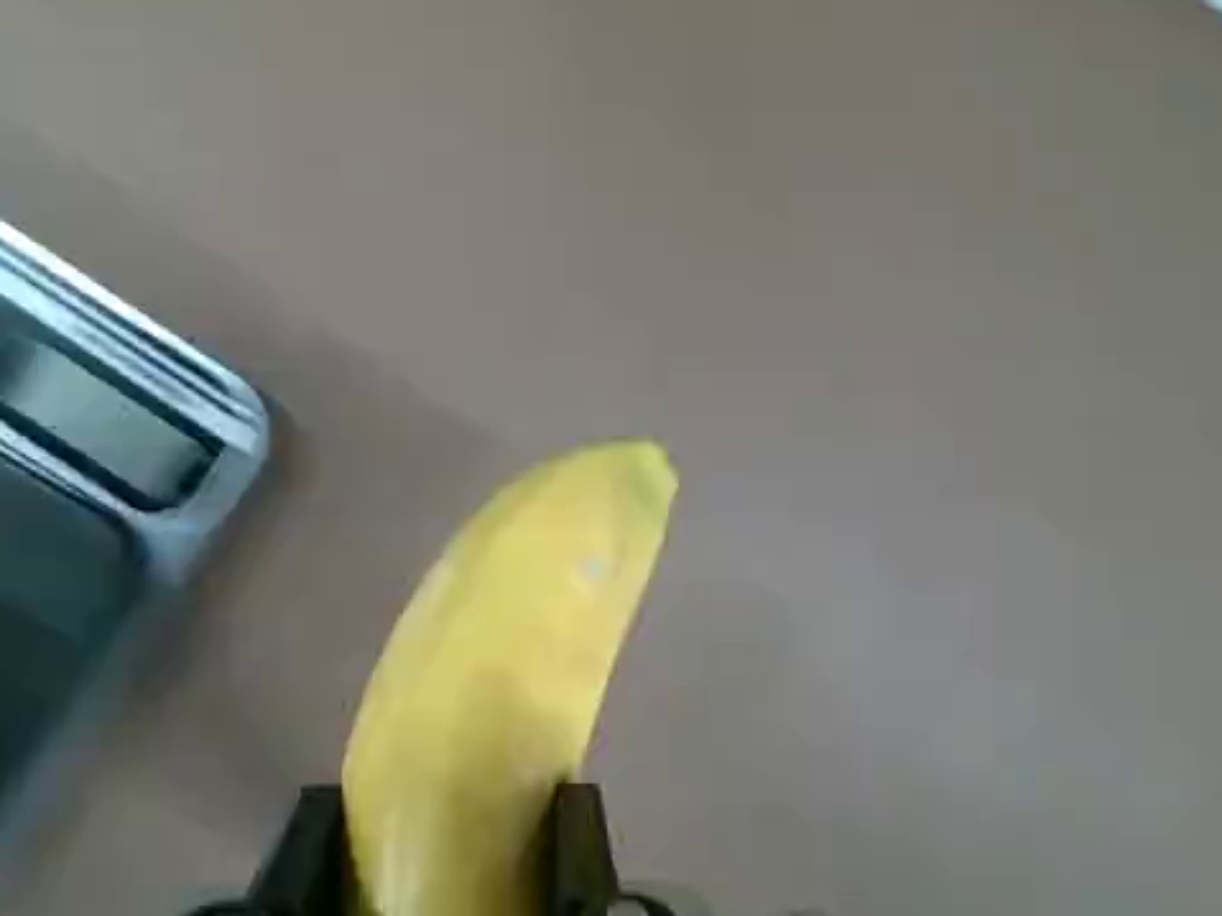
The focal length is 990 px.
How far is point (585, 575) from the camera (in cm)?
15.8
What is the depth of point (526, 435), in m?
0.32
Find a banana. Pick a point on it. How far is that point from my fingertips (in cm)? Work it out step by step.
Where the fingertips would meet: at (454, 827), depth ≈ 15.6 cm
Banana: at (485, 692), depth ≈ 14.4 cm
Ahead = object depth − fingertip depth = 14.4 − 15.6 = -1.2 cm
Right of the fingertips ≈ 0.5 cm
Down from the fingertips ≈ -2.4 cm
Straight-line distance = √(ahead² + right² + down²) = √((-1.2)² + 0.5² + (-2.4)²) = 2.7 cm
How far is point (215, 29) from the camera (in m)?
0.32
